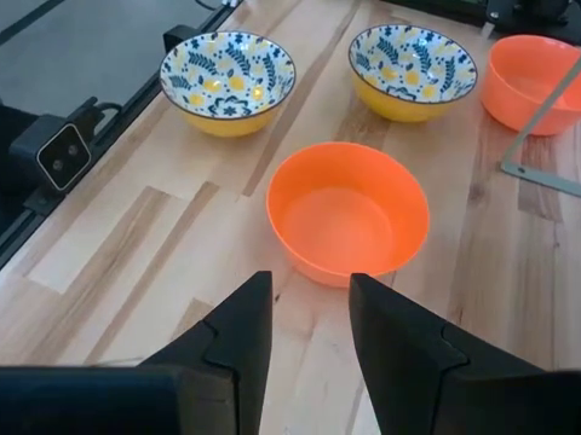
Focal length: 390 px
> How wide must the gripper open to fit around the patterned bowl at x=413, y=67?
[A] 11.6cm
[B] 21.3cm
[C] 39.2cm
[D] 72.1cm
A
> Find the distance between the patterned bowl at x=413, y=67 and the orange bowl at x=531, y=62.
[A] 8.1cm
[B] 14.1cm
B
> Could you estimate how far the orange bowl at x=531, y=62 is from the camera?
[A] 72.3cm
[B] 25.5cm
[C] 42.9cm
C
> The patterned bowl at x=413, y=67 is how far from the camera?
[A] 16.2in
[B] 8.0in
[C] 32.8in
A
